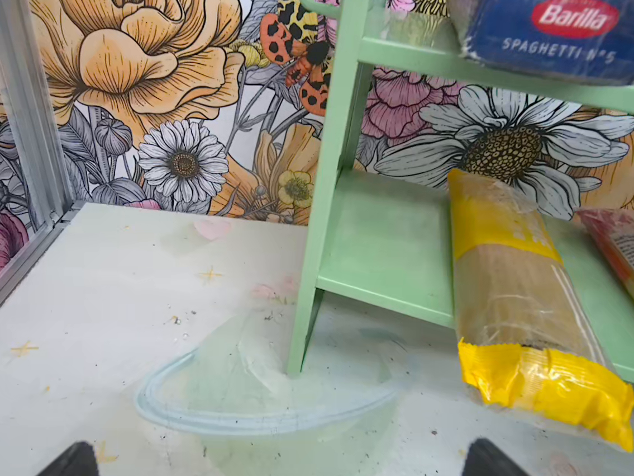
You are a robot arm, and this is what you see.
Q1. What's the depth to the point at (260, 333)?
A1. about 392 mm

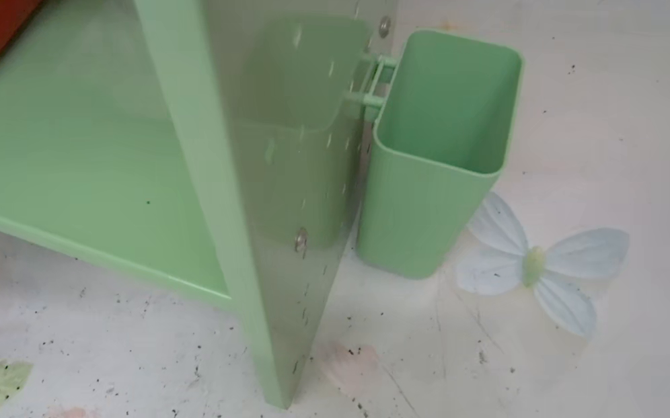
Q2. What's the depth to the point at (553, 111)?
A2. about 404 mm

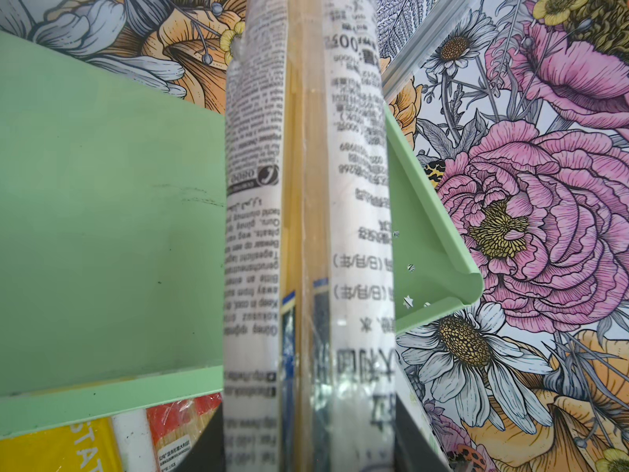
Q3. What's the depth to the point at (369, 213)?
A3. about 69 mm

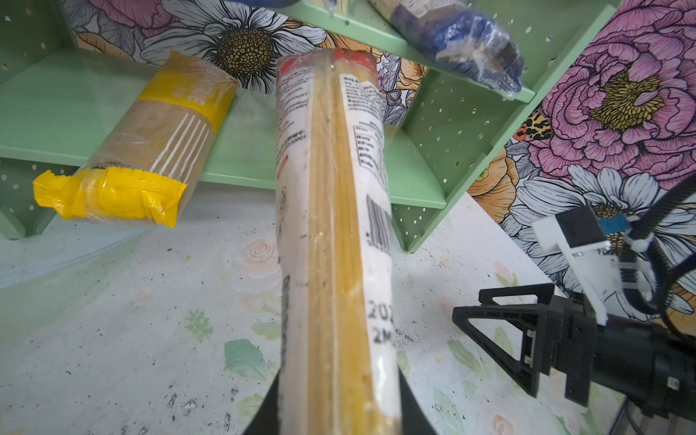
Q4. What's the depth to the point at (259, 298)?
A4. about 305 mm

